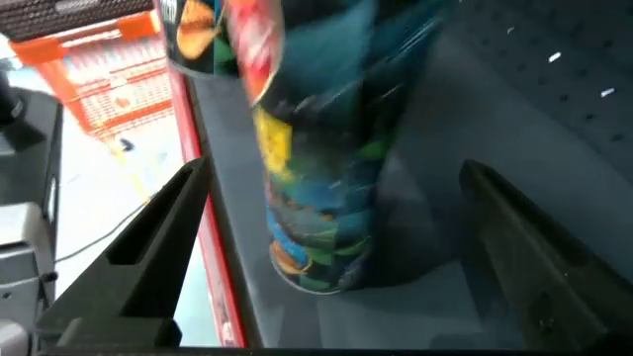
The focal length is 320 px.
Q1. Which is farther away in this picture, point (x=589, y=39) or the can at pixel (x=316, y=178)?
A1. Point (x=589, y=39)

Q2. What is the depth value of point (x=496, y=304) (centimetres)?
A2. 19.7cm

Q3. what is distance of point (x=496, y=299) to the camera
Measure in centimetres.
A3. 19.9cm

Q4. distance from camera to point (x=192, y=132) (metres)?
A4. 0.277m

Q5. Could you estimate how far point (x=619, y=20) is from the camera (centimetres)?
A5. 19.8cm

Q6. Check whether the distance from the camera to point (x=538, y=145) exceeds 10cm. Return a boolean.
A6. True

